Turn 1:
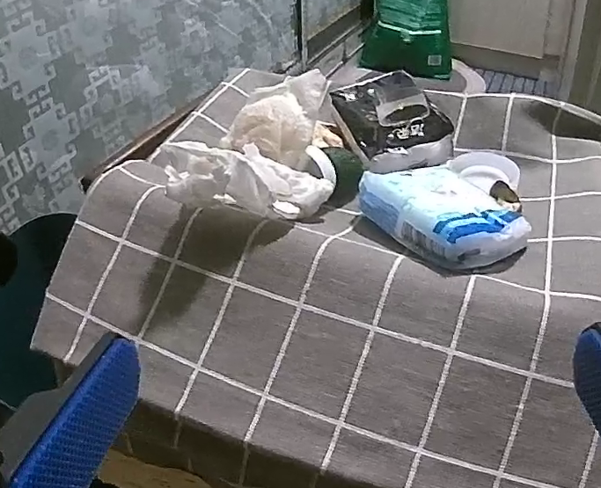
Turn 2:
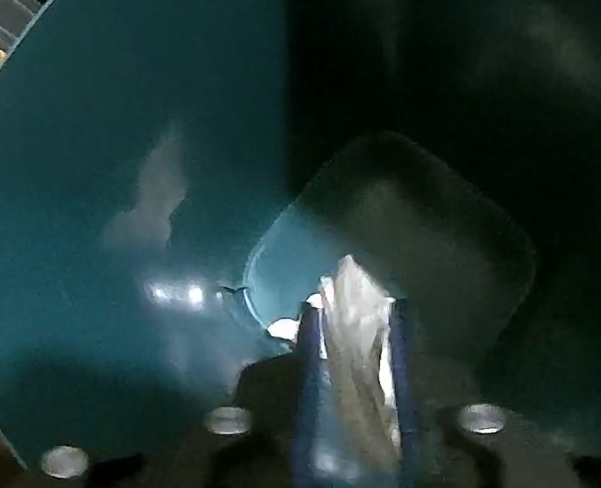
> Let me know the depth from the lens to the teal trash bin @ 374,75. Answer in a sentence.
It's roughly 309 mm from the lens.
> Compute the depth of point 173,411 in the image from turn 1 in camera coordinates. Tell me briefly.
Estimated at 220 mm.
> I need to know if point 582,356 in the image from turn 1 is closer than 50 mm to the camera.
no
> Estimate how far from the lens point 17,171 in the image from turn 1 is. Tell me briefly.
623 mm, roughly.
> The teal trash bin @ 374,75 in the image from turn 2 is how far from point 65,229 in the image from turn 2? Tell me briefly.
Roughly 198 mm in a straight line.
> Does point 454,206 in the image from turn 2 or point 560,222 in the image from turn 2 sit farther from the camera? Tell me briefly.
Farther: point 454,206 in the image from turn 2
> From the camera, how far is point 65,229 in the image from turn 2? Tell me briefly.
Looks like 205 mm.
